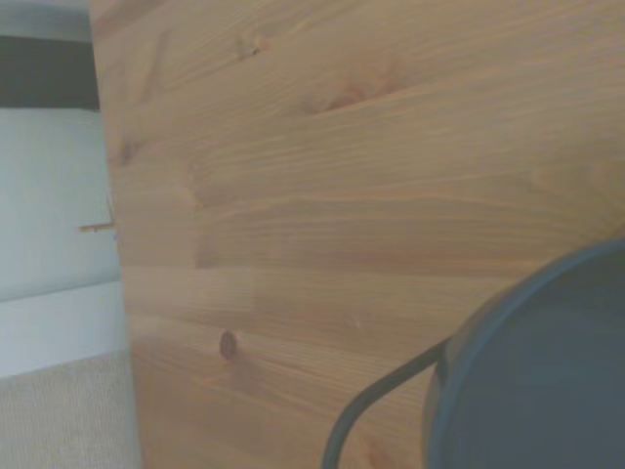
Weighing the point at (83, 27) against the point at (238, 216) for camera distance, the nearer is the point at (238, 216).
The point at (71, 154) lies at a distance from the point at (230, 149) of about 6.2 feet.
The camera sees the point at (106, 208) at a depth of 7.2 feet.
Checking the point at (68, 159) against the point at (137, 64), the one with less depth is the point at (137, 64).
